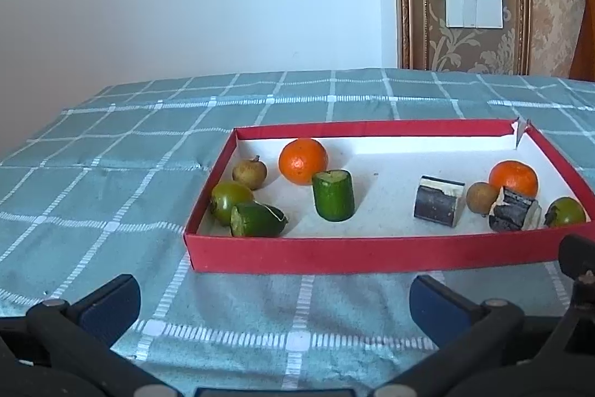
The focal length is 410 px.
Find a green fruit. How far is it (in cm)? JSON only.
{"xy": [227, 194], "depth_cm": 31.1}
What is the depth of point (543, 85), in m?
0.596
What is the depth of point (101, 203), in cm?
37.6
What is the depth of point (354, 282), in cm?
26.1
